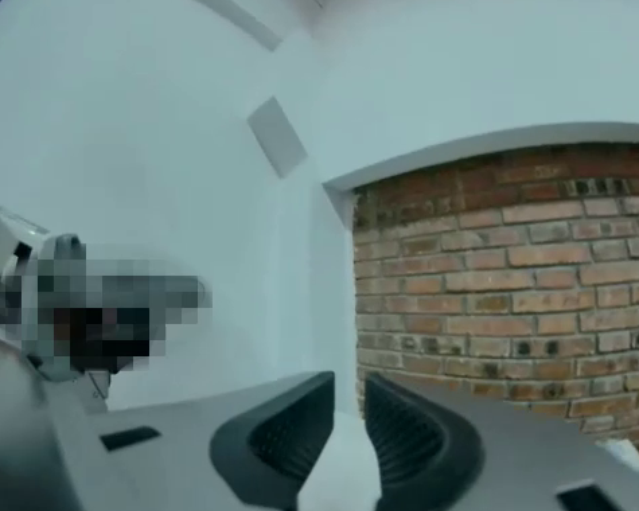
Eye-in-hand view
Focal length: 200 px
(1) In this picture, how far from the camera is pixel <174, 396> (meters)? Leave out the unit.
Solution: 0.371
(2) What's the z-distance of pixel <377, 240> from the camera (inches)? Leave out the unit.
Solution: 26.1
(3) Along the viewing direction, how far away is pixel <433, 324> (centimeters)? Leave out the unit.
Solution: 50.0
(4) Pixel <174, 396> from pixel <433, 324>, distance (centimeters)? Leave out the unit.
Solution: 70.3
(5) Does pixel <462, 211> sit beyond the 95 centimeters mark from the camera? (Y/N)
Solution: N
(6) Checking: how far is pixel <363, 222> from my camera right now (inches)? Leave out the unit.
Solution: 27.8
